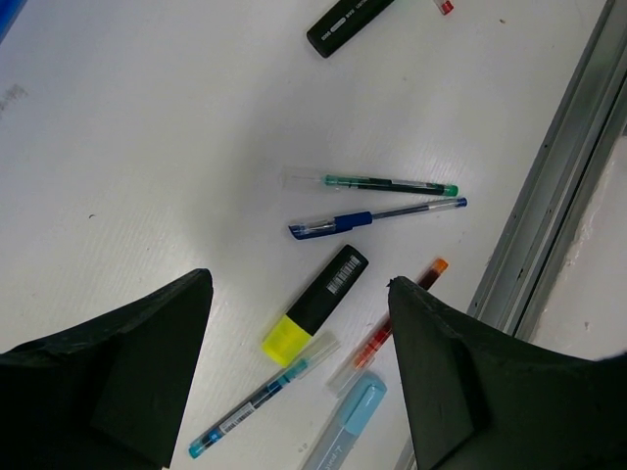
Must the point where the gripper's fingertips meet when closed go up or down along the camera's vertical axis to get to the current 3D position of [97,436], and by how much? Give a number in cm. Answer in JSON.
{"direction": "down", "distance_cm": 2.2}

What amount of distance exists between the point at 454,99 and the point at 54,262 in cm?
33.4

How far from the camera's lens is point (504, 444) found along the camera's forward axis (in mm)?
64

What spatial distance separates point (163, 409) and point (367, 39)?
0.975 feet

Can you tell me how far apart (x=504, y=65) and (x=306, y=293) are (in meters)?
0.255

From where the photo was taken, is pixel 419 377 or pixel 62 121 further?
pixel 62 121

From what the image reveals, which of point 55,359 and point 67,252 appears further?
point 67,252

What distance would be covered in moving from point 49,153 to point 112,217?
0.200ft

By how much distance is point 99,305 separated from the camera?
27.9 cm

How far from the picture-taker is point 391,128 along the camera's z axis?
31.0cm

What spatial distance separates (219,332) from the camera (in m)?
0.295

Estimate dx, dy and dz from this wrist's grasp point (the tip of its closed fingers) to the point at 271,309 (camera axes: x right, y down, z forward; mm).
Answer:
(-26, 39, 152)

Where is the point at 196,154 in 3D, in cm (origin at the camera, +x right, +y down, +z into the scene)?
(-8.7, -6.3, 28.5)

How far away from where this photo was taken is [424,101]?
314 millimetres

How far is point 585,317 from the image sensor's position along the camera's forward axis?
0.348 metres

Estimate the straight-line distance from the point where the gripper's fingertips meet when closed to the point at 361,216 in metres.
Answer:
0.163

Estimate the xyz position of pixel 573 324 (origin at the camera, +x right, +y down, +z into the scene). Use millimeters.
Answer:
(236, 78, 346)

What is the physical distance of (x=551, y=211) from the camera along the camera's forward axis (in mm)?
342

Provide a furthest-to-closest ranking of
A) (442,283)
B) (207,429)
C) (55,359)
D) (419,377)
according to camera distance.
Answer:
(442,283) > (207,429) > (419,377) > (55,359)

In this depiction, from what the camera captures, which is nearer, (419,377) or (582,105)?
(419,377)

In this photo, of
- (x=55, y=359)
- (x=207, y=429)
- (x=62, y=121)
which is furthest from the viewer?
(x=207, y=429)

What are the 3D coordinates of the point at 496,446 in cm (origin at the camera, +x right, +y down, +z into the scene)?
(3.2, 3.6, 6.6)

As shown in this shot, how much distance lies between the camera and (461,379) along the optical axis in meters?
0.076

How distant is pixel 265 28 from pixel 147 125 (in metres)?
0.115

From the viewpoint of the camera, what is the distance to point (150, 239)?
0.928 feet

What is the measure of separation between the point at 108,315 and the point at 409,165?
0.871 feet

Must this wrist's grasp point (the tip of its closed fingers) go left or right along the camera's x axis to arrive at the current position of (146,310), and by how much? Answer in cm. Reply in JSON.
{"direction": "left", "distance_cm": 3.8}
